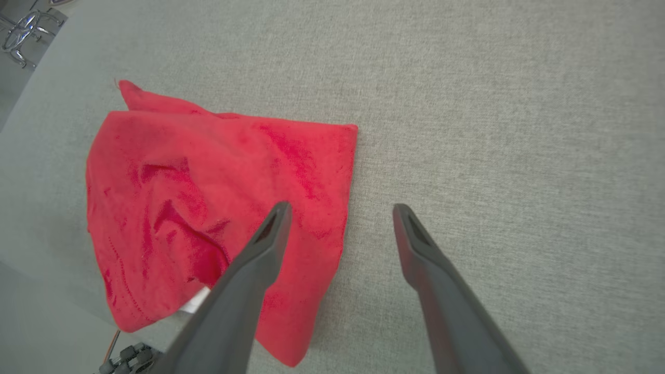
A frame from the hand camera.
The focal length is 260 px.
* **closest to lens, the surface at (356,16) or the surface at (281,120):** surface at (281,120)
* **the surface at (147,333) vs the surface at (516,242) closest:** surface at (516,242)
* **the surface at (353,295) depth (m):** 0.17
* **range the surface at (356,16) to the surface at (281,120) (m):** 0.12
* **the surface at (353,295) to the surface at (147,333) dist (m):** 0.18
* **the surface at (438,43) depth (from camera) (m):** 0.19
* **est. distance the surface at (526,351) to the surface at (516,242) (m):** 0.06
